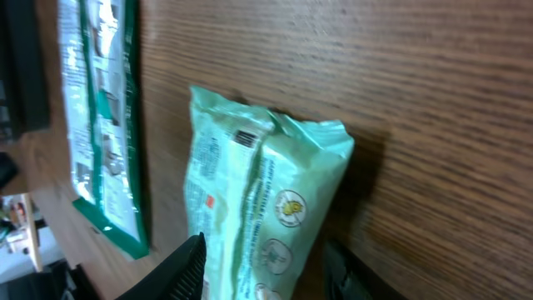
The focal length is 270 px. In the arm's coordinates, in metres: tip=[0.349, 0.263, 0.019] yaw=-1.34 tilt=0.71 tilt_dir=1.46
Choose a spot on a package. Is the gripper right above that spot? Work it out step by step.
Package: at (269, 159)
Spot straight below the gripper: (268, 244)
Error right in the image ≈ -0.002 m
Error up in the image ≈ 0.030 m
Image right, in the arm's axes = (cos(yaw), sin(yaw)) = (cos(-1.34), sin(-1.34)) = (0.229, -0.973)
Image up, in the arm's axes = (-sin(yaw), cos(yaw)) = (0.973, 0.229)
Move = error right * image right + error up * image up = -0.002 * (0.229, -0.973) + 0.030 * (0.973, 0.229) = (0.029, 0.009) m
Target = tip + move = (0.349, 0.263) + (0.029, 0.009) = (0.378, 0.272) m
Distance to move = sqrt(0.029^2 + 0.009^2) = 0.030 m
Lined up (within 0.02 m)? 0.030 >= 0.02, so no
